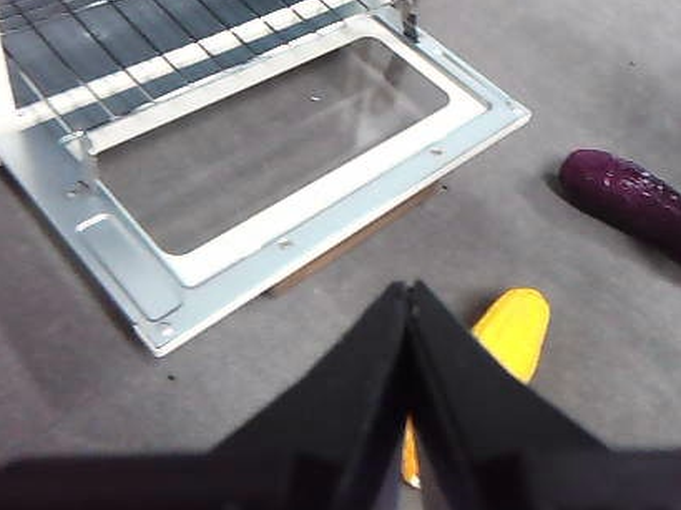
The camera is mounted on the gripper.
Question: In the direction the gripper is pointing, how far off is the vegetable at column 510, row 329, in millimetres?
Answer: around 243 millimetres

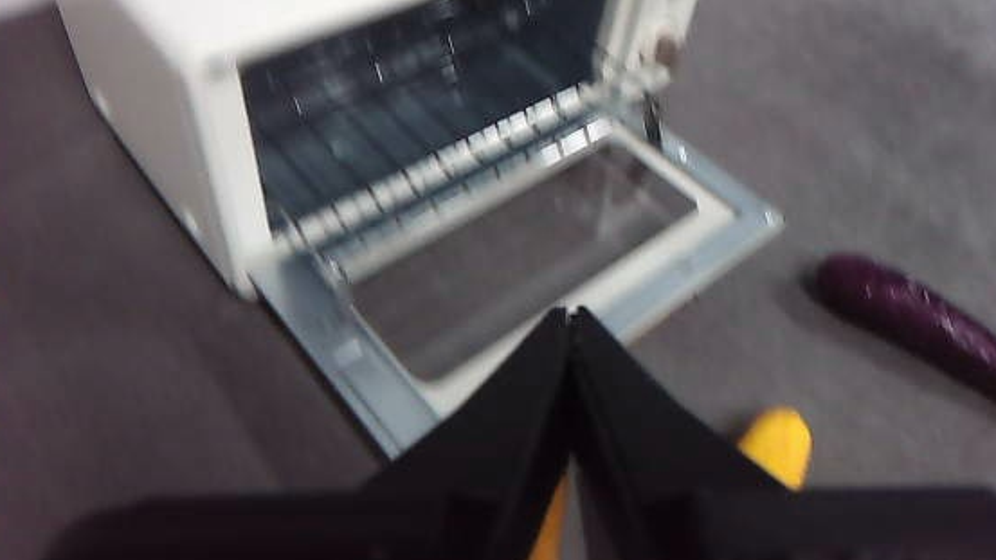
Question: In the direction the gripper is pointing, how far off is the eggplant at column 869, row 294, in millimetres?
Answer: around 359 millimetres

